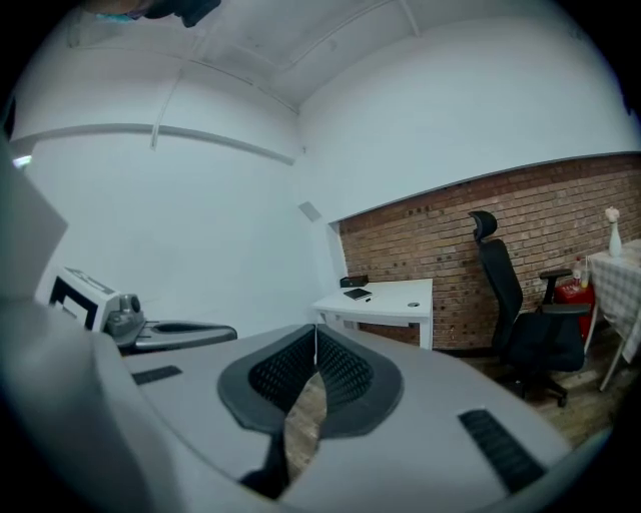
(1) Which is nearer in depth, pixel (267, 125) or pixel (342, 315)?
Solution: Pixel (342, 315).
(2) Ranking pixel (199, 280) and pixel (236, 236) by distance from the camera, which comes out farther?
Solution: Pixel (236, 236).
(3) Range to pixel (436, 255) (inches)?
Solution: Approximately 40.1 inches.
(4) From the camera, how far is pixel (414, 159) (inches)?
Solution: Approximately 35.8 inches.
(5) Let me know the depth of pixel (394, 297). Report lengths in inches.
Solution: Approximately 35.9 inches.
